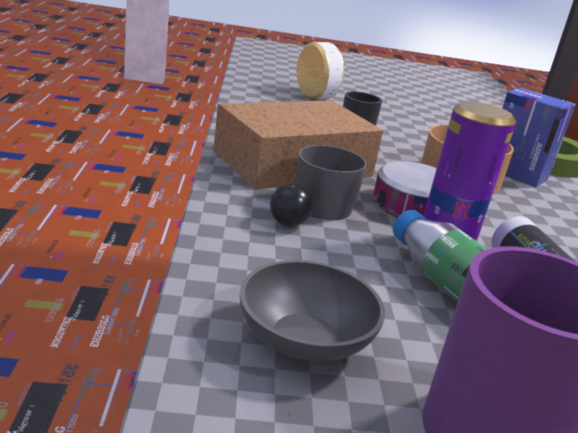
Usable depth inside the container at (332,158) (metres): 0.051
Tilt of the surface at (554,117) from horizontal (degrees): 90
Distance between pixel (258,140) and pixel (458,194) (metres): 0.202
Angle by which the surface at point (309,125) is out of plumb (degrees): 90
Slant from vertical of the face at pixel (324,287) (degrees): 37
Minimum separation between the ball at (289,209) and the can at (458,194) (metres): 0.103
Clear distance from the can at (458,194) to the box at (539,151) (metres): 0.214
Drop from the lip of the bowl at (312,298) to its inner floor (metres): 0.029
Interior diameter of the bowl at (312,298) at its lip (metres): 0.092
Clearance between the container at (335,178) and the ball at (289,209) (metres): 0.008
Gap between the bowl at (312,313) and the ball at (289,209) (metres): 0.098
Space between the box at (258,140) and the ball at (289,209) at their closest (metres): 0.055
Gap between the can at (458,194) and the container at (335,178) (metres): 0.065
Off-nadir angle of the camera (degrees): 63
